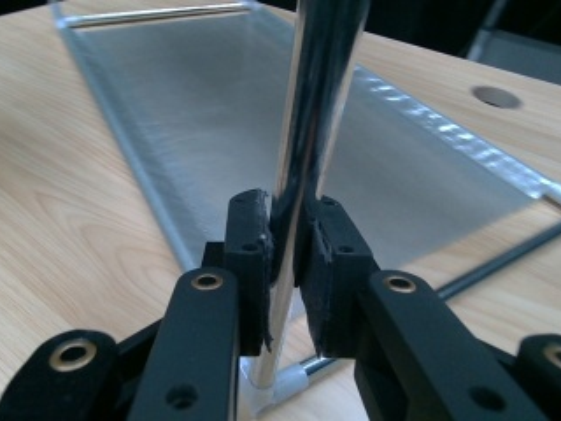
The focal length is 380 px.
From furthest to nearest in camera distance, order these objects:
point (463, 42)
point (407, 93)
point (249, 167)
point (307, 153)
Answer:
point (463, 42) → point (407, 93) → point (249, 167) → point (307, 153)

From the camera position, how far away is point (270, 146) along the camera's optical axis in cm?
30.1

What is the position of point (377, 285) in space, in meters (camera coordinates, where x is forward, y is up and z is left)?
(0.073, -0.014, -0.018)

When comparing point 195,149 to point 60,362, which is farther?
point 195,149

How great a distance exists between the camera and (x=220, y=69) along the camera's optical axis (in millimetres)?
392

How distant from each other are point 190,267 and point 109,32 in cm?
36.5

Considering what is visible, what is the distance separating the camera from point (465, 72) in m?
0.455

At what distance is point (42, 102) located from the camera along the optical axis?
0.310m

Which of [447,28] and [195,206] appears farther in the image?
[447,28]

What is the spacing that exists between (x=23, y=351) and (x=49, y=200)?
0.336 feet

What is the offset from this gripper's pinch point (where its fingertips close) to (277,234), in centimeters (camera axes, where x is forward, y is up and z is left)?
(-2.3, 0.3, 0.0)

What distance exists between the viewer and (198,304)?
65mm

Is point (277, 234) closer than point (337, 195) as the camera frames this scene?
Yes

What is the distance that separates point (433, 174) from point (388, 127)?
6.8 cm

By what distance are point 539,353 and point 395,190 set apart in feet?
0.743

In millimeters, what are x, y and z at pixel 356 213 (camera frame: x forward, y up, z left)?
(256, -2, -50)

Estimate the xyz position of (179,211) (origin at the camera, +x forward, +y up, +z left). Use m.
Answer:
(0.237, -0.001, 0.064)

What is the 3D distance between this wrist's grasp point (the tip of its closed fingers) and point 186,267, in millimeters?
109

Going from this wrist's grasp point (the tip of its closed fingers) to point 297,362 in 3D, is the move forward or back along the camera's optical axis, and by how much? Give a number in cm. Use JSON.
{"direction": "forward", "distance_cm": 6.5}

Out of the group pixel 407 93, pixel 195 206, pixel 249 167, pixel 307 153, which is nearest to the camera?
pixel 307 153

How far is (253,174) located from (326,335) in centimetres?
20.1

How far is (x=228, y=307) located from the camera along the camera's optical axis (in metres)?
0.065

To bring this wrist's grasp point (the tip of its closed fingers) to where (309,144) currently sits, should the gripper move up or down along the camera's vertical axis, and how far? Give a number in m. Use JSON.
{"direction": "up", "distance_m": 0.021}

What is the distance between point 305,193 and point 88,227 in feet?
0.598

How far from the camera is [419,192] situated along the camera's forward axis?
28.1 cm

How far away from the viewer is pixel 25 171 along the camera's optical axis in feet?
0.807

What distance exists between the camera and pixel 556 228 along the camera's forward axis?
0.270 m
